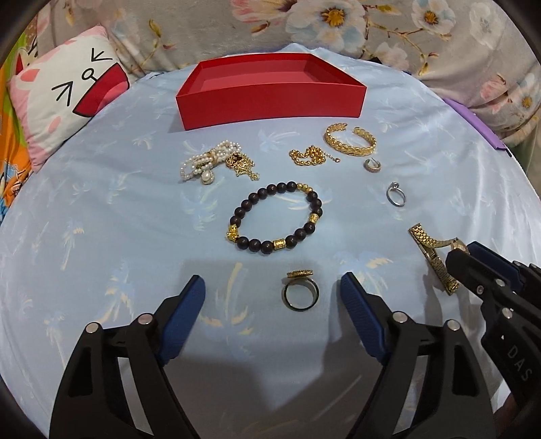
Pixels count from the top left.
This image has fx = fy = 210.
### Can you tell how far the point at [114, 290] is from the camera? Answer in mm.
112 mm.

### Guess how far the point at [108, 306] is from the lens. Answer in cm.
That's 10.4 cm.

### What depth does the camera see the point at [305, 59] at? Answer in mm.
Its depth is about 354 mm.

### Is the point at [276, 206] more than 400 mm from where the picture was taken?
no

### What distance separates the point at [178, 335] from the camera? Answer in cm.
I'd say 7.4 cm.

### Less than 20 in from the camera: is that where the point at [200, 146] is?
yes

